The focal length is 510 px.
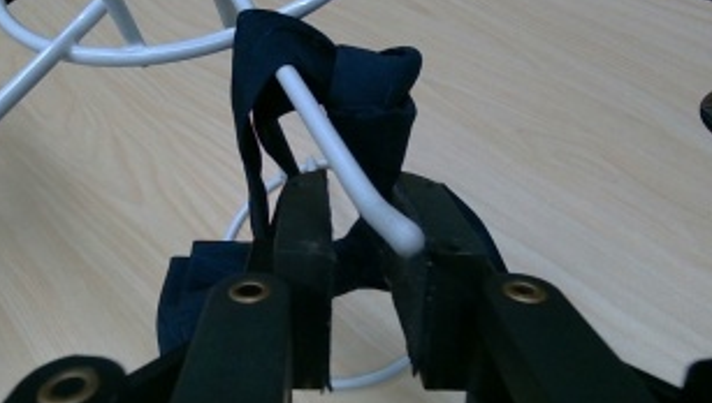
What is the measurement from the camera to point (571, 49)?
1.130ft

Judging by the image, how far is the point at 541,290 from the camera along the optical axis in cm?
7.4

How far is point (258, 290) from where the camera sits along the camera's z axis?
7.2 centimetres

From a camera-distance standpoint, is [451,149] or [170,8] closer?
[451,149]

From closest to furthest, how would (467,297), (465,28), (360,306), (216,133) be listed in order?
(467,297) < (360,306) < (216,133) < (465,28)

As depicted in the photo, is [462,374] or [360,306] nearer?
[462,374]

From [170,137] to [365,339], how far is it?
7.66 inches

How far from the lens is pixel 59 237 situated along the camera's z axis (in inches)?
12.32

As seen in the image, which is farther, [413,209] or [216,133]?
[216,133]

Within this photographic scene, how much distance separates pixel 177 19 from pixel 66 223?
0.632 feet

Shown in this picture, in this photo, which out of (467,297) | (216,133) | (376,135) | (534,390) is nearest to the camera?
(534,390)

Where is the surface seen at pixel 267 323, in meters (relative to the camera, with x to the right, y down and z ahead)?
(-0.011, 0.016, 0.065)

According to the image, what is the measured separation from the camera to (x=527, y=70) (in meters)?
0.340

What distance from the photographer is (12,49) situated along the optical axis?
41.1 cm

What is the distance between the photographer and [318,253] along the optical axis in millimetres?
77

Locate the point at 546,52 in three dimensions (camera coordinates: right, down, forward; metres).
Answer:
(0.127, -0.101, 0.346)

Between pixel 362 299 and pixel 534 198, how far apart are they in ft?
0.374

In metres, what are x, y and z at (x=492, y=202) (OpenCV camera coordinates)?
(0.078, 0.000, 0.296)

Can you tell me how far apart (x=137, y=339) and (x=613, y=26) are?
1.192ft

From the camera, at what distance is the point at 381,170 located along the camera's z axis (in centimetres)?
11.2

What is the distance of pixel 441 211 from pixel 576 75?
11.31 inches

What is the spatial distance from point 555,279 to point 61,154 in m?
0.334

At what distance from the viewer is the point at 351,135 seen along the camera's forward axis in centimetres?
10.4
